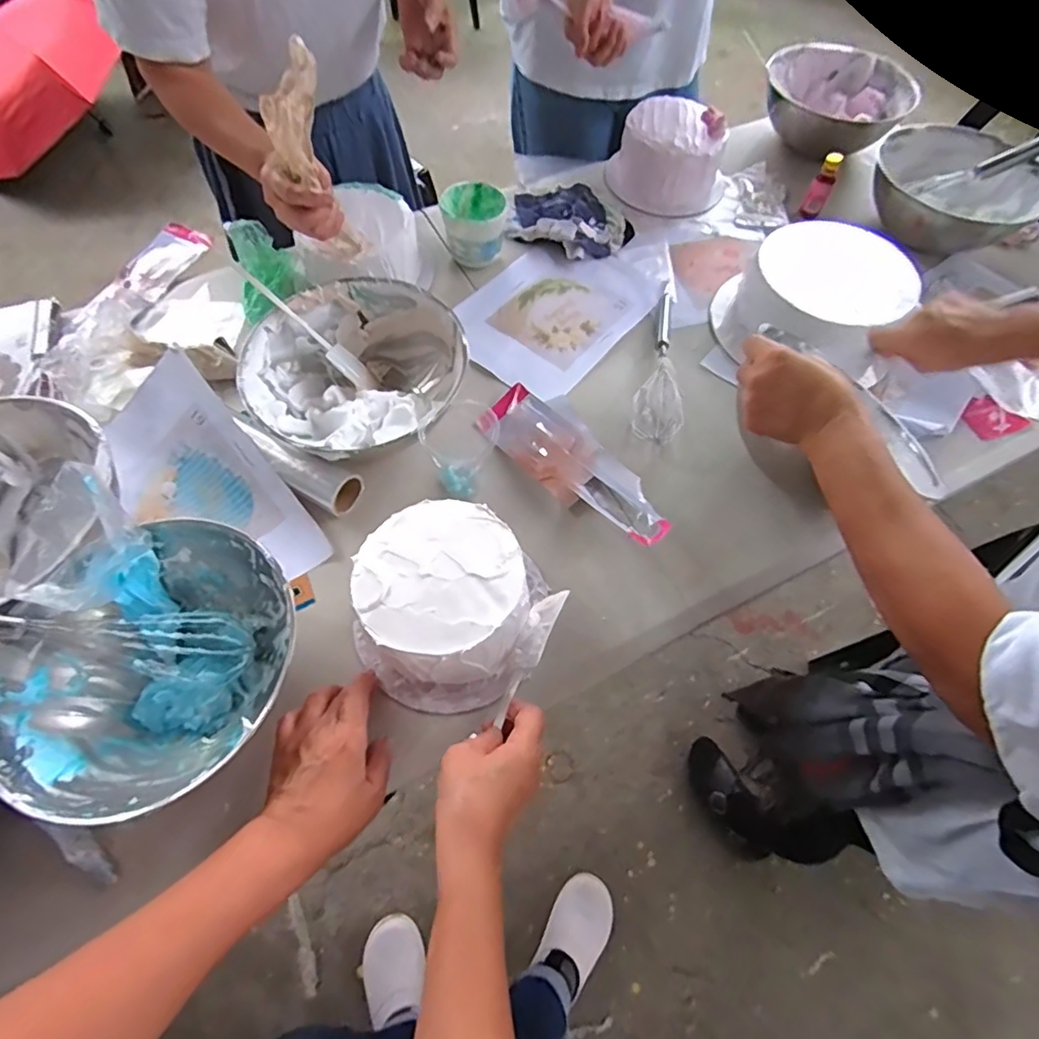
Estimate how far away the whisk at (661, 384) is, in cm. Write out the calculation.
Edge pixels: (667, 283), (666, 444)
Physical size ≈ 20.7 cm
Size in the image = √((667 − 666)² + (444 − 283)²) = 161 px
Focal length ≈ 560 px
Distance = focal length × physical size ÷ size in the image = 560 × 20.7 ÷ 161 = 72.0 cm
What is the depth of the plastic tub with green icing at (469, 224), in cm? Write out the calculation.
Edge pixels: (473, 181), (473, 268)
Physical size ≈ 12.7 cm
Size in the image = 268 − 181 = 87 px
Distance = focal length × physical size ÷ size in the image = 560 × 12.7 ÷ 87 = 81.7 cm
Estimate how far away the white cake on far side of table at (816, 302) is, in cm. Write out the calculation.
Edge pixels: (711, 304), (918, 304)
Physical size ≈ 27.8 cm
Size in the image = 918 − 711 = 207 px
Distance = focal length × physical size ÷ size in the image = 560 × 27.8 ÷ 207 = 75.2 cm
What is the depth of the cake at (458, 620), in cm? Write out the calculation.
Edge pixels: (349, 595), (567, 595)
Physical size ≈ 20.8 cm
Size in the image = 567 − 349 = 218 px
Distance = focal length × physical size ÷ size in the image = 560 × 20.8 ÷ 218 = 53.4 cm
